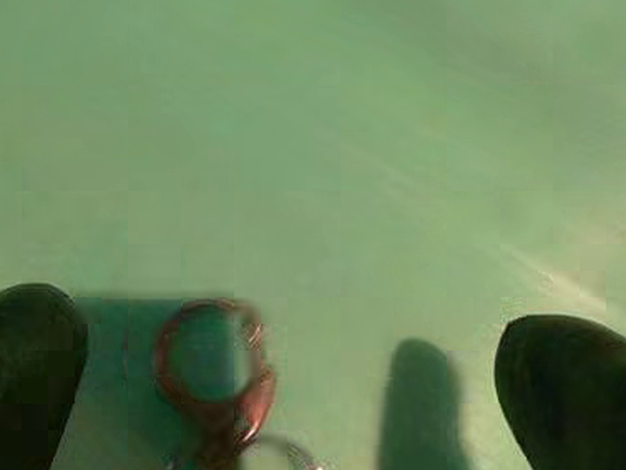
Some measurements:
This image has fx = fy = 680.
How far back from the lens is the point at (450, 175) in millimetres?
about 154 millimetres

How far back from the lens is the point at (201, 261) in millimetres?
about 134 millimetres

How far back from the lens is the point at (88, 268) in millimetres?
about 130 millimetres

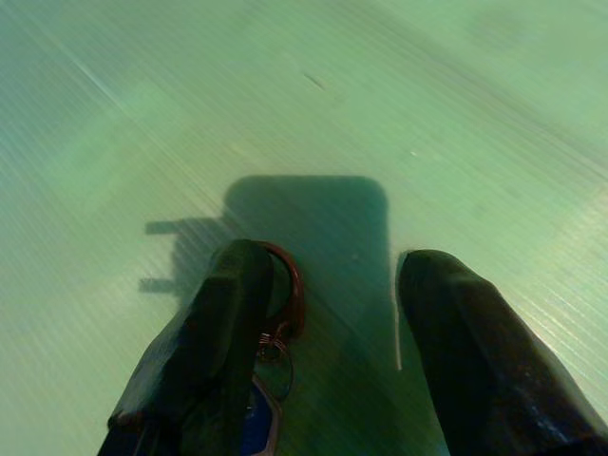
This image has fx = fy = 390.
How far back from the lens is the point at (55, 277) in millimetres?
about 130 millimetres

How far back from the lens is the reddish-ringed keys seen at (275, 328) in millimetres?
about 107 millimetres

How far back from the lens is the point at (371, 427) in millimetres?
about 99 millimetres

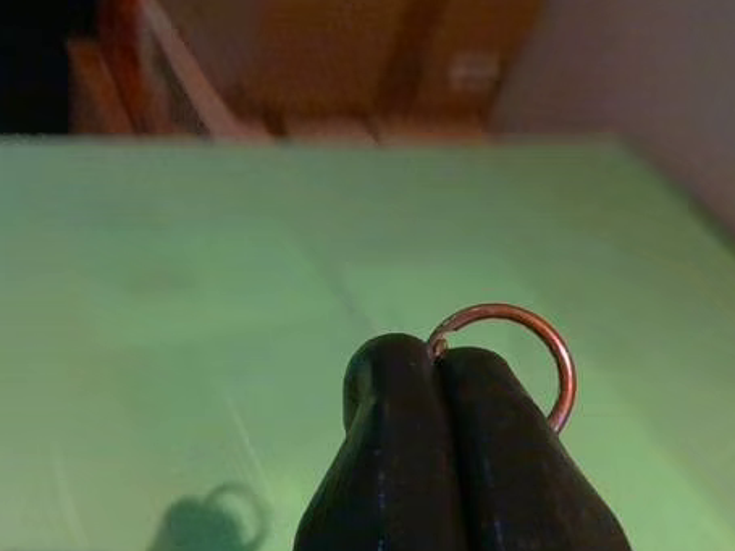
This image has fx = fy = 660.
How far back from the lens is the point at (241, 307) in millimetres?
about 310 millimetres

How far back from the lens is the point at (278, 264) in millimetres?
about 340 millimetres

How far back from the lens is the point at (459, 29) in millimetres?
about 623 millimetres

